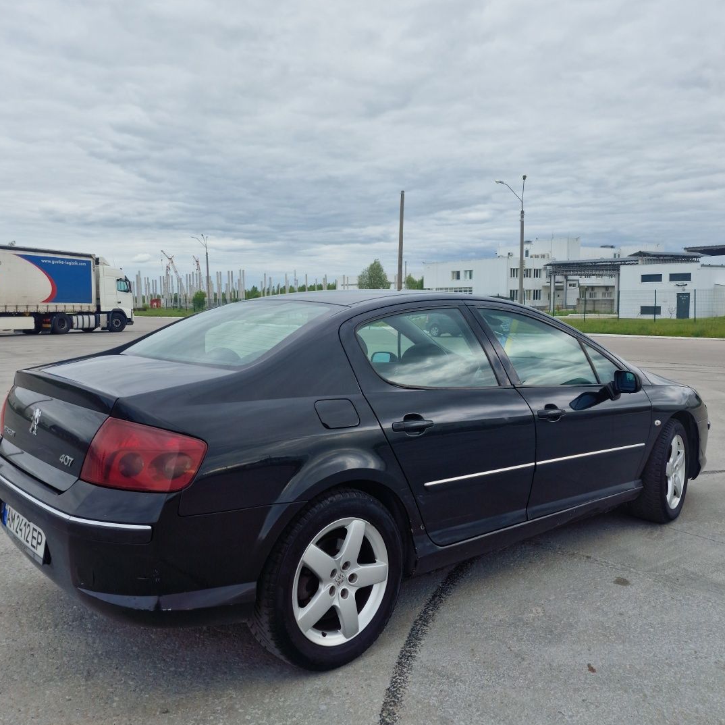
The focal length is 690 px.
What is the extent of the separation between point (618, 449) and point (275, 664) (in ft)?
7.56

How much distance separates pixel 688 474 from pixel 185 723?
374 centimetres

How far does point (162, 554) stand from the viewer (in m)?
2.30

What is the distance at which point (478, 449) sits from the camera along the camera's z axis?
10.4 feet

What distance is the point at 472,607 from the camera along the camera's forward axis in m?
3.25

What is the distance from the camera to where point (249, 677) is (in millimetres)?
2658

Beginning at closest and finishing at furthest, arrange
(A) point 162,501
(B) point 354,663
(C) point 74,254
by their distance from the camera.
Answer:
(A) point 162,501 < (B) point 354,663 < (C) point 74,254

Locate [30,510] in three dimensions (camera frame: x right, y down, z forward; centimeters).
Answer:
(-125, 56, 259)

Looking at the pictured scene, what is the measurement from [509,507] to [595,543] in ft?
3.58

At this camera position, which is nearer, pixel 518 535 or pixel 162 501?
pixel 162 501

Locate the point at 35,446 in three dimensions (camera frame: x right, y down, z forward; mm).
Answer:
(-1310, 337, 2751)

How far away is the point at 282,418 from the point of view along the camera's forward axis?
2584 mm

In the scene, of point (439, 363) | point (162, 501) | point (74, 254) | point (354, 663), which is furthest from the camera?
point (74, 254)

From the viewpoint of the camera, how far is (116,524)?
90.2 inches

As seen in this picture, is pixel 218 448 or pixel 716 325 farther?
pixel 716 325

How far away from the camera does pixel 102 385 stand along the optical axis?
2.65 metres

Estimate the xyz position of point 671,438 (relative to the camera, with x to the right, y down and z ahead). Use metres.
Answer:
(1.97, 0.49, 4.38)

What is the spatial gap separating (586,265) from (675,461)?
79.2 meters

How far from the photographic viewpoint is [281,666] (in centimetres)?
275

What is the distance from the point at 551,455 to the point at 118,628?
2.22 m

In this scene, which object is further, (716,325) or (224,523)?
(716,325)

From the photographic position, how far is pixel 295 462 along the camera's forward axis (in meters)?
2.54

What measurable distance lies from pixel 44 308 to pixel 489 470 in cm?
3070
